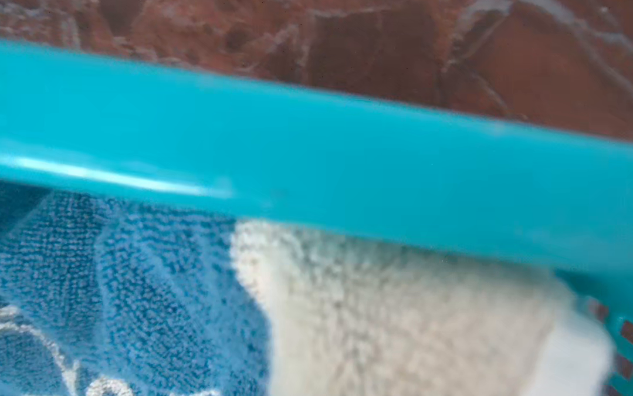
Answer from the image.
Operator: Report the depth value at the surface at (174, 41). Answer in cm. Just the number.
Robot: 14.1
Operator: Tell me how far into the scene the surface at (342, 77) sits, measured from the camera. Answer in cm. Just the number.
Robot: 13.8
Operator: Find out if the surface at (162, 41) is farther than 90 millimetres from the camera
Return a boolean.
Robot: True
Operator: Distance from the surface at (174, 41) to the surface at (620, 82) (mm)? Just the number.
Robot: 153
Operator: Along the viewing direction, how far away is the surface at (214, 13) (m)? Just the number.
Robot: 0.137
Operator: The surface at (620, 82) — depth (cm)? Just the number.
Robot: 13.1
